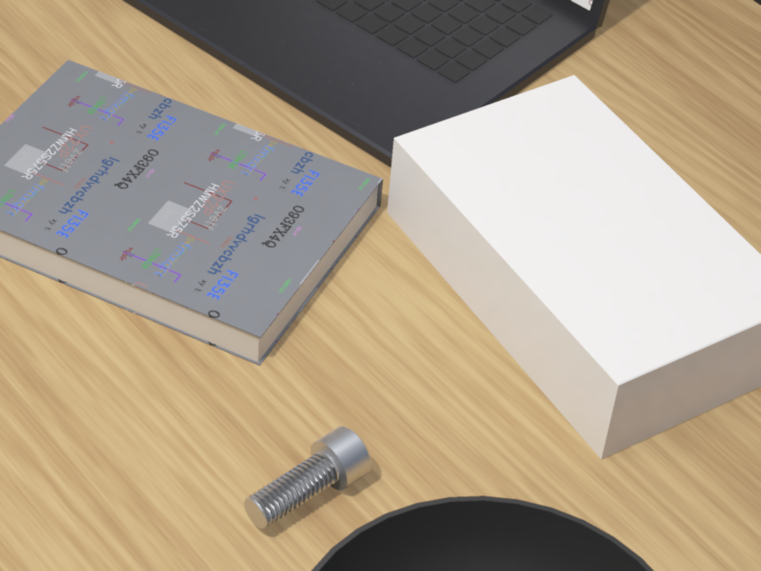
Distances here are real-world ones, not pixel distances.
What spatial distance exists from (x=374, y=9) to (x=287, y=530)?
463 millimetres

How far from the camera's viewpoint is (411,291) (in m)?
1.155

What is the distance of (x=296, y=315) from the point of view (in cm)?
113.3

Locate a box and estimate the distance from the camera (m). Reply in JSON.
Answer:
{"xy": [585, 260], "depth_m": 1.091}

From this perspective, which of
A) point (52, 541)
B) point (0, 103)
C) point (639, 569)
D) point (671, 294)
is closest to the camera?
point (639, 569)

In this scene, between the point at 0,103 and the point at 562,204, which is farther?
the point at 0,103

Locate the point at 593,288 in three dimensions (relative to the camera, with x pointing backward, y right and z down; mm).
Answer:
(-1075, 123, 2)

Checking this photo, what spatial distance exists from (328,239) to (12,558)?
285 millimetres

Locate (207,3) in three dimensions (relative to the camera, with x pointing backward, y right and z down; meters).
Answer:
(-1.331, -0.124, -0.201)

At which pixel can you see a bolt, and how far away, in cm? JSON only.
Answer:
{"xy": [311, 477], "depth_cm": 101.5}

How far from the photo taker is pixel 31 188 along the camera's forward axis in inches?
45.76

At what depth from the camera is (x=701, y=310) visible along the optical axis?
3.503ft

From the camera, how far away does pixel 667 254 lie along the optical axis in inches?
43.28

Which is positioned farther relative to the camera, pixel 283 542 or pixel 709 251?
pixel 709 251

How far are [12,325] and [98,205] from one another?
96 mm

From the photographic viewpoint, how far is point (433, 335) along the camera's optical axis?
44.47 inches

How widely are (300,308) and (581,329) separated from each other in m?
0.184

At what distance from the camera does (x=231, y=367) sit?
1.100 metres

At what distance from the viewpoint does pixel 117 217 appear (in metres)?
1.149
